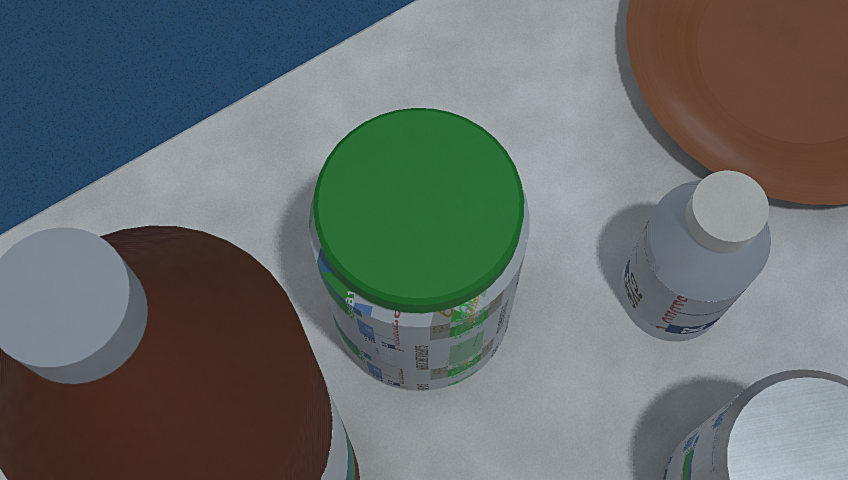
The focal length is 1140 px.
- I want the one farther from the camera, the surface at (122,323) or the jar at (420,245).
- the jar at (420,245)
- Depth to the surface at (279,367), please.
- 29.8 cm
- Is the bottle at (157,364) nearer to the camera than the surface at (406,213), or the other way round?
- the bottle at (157,364)
